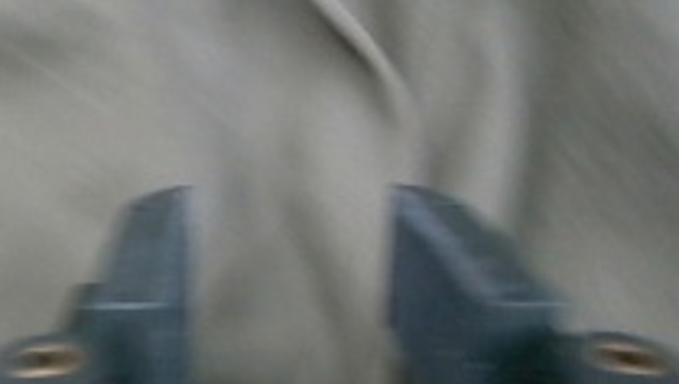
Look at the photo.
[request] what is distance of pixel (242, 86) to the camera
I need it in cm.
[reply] I'd say 18.7 centimeters.
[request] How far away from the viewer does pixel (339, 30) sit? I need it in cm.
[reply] Approximately 19.6 centimeters.
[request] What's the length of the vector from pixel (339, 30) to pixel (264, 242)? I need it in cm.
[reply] Just about 6.4 centimeters.
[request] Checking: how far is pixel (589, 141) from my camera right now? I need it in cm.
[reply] The camera is 20.1 centimeters from pixel (589, 141).
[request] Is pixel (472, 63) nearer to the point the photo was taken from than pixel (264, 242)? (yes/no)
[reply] No
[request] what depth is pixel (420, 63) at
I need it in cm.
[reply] Estimated at 20.2 centimeters.
